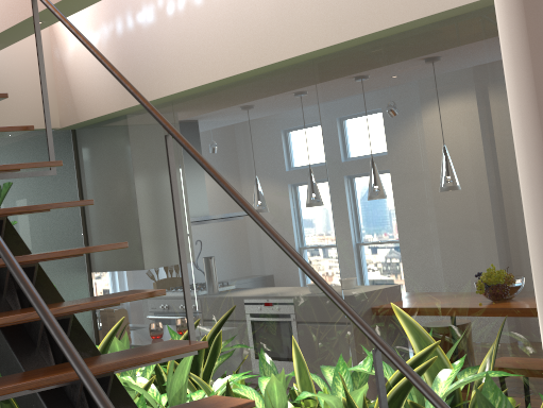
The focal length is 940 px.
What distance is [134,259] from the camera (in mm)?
5919

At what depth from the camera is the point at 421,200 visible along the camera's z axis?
13.6 feet

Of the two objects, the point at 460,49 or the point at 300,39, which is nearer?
the point at 460,49

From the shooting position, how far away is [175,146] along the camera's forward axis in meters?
5.48

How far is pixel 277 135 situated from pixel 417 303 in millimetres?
1154

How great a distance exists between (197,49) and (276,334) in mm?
1562

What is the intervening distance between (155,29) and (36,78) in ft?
4.07

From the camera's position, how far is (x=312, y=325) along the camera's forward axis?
15.5 feet

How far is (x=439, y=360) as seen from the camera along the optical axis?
11.6 ft

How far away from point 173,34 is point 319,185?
1264mm

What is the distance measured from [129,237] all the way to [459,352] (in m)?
2.56

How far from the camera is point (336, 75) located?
14.6 ft

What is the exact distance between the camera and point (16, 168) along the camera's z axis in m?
3.43

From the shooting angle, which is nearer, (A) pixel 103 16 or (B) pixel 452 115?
(B) pixel 452 115

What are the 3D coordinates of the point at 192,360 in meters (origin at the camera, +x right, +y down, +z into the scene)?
(-0.36, 0.72, 4.36)

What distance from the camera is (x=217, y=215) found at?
17.2ft

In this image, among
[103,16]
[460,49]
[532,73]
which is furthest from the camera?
[103,16]

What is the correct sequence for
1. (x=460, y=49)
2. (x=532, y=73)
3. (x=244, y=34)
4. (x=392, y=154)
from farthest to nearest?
(x=244, y=34) > (x=392, y=154) > (x=460, y=49) > (x=532, y=73)

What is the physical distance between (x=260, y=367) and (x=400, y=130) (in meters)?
1.38

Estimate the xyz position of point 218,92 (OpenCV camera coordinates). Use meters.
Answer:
(-0.29, -0.61, 5.13)

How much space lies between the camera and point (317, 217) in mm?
4639

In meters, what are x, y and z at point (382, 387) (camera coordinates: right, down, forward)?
(0.28, 0.46, 2.42)

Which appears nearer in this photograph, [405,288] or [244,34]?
[405,288]
